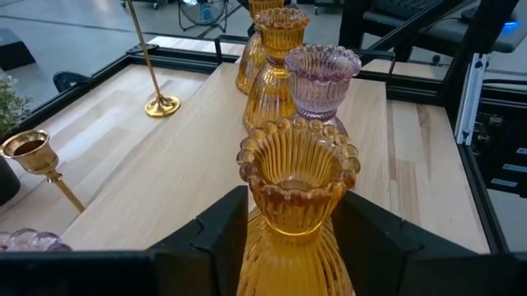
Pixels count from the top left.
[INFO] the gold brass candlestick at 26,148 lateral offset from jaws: 20.6 centimeters to the left.
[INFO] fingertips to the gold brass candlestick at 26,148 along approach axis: 10.6 centimeters.
